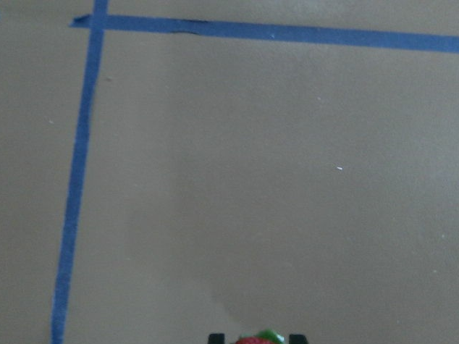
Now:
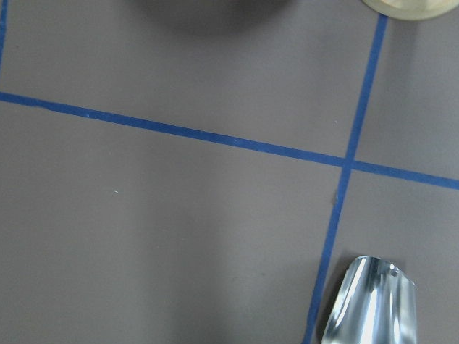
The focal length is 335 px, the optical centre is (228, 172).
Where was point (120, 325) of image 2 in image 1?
out of view
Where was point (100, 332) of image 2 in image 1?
out of view
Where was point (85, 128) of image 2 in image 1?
[267, 61]
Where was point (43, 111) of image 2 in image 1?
[190, 41]
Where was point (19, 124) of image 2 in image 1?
[150, 68]
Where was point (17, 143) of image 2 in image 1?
[146, 99]
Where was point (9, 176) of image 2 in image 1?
[134, 159]
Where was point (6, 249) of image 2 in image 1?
[128, 297]
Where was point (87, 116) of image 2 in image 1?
[271, 39]
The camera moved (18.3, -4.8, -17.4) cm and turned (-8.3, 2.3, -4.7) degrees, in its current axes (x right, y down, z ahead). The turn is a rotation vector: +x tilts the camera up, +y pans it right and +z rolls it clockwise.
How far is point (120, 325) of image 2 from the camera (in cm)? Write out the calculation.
In image 1: out of view, so can't triangulate
Depth by eye ≈ 38.7 cm
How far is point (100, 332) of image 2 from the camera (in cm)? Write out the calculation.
In image 1: out of view, so can't triangulate
Depth by eye ≈ 38.9 cm
